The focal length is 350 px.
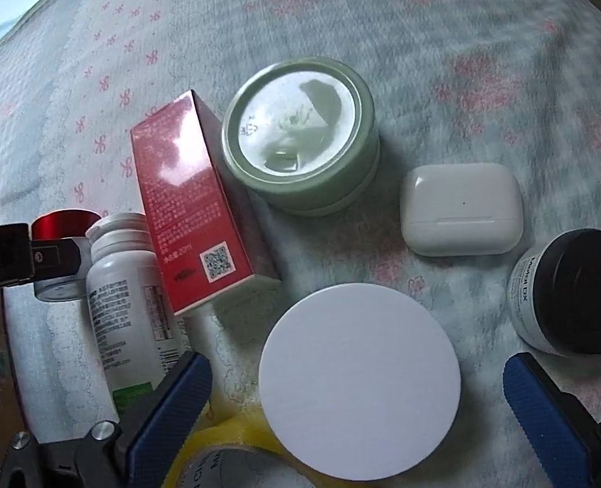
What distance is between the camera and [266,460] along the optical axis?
0.486ft

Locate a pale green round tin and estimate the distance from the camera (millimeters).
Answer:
[301,135], 139 millimeters

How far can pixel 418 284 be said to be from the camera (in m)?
0.152

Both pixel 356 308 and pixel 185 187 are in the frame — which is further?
pixel 185 187

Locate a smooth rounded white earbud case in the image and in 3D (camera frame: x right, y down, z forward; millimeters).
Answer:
(459, 208), at (69, -16, 139)

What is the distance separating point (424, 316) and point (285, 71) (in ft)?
0.398

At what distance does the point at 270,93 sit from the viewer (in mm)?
147

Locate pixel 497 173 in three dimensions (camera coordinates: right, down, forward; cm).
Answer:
(8.8, -3.3, 13.6)

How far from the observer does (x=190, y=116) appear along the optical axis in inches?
6.07

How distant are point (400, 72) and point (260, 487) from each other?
0.782ft

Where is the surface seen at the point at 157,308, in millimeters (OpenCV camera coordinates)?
(-67, 29, 148)

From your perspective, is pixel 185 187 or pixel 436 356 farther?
pixel 185 187

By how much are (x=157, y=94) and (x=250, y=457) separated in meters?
0.232

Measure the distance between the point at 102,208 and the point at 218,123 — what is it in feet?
0.330

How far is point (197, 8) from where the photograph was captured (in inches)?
8.93

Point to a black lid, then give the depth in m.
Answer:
[577, 293], 0.097 m

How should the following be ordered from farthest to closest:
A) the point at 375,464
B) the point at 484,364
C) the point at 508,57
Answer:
the point at 508,57 → the point at 484,364 → the point at 375,464

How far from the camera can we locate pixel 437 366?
0.328 feet

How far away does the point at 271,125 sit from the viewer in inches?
5.67

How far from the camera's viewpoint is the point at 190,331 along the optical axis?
0.174 meters
